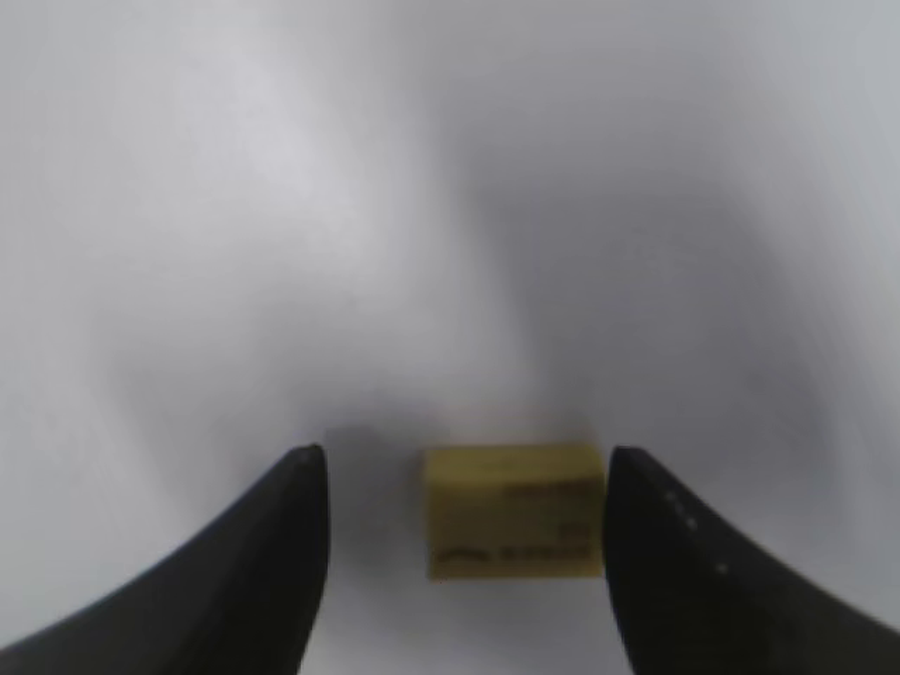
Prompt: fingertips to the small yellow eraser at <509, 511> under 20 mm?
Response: Yes

